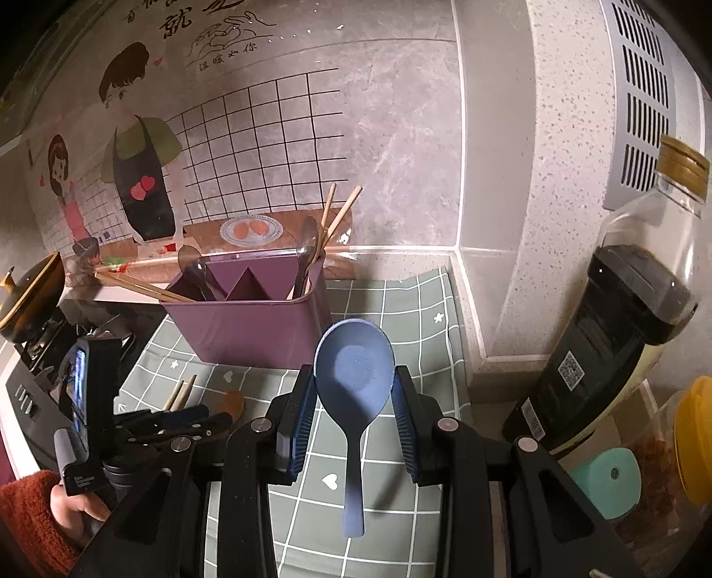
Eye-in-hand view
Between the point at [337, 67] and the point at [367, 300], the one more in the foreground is the point at [337, 67].
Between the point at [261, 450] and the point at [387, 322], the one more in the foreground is the point at [261, 450].
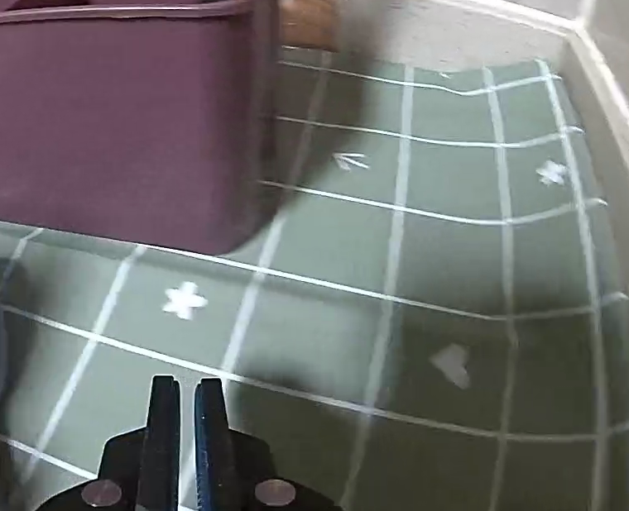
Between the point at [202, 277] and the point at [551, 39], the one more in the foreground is the point at [202, 277].
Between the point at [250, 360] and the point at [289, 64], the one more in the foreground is the point at [250, 360].
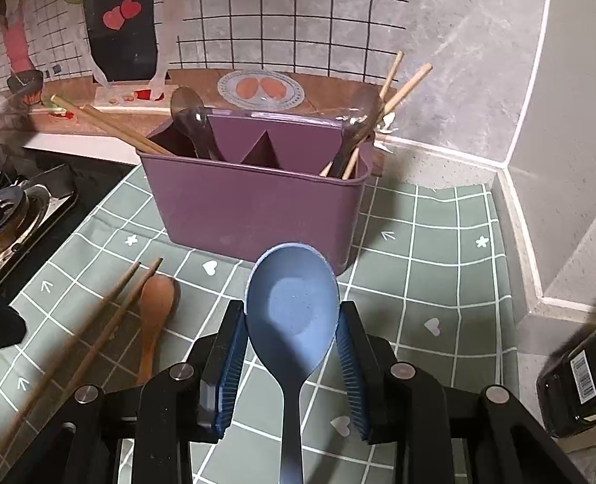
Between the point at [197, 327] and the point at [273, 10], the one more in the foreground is the point at [197, 327].
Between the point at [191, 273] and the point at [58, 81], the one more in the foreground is the point at [191, 273].
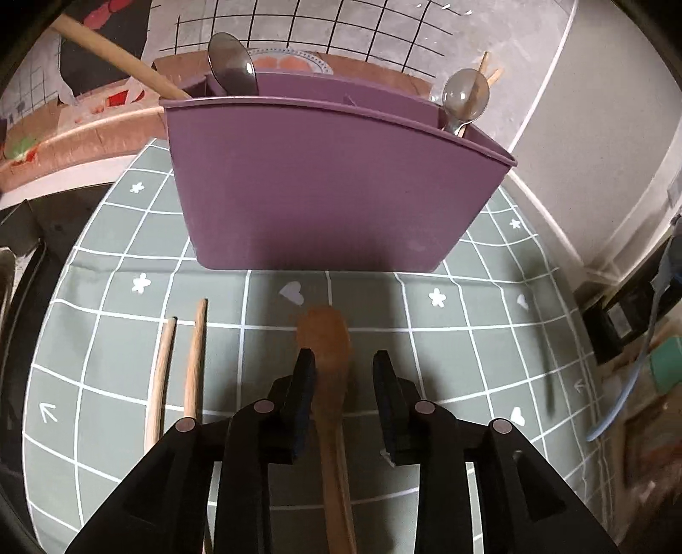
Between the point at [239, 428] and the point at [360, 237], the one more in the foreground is the point at [239, 428].
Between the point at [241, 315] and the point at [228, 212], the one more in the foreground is the point at [228, 212].
